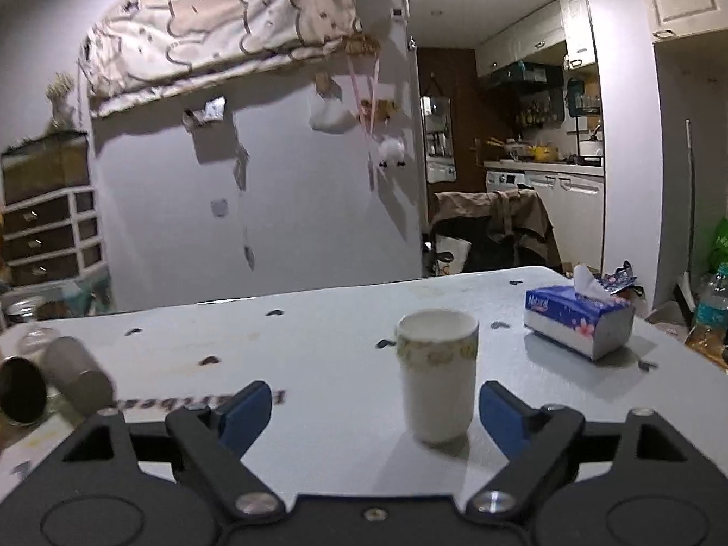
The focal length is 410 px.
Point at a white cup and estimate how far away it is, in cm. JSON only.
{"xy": [438, 342], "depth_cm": 28.3}
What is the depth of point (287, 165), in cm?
124.9
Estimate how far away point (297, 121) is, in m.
1.207
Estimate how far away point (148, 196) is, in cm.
120.2
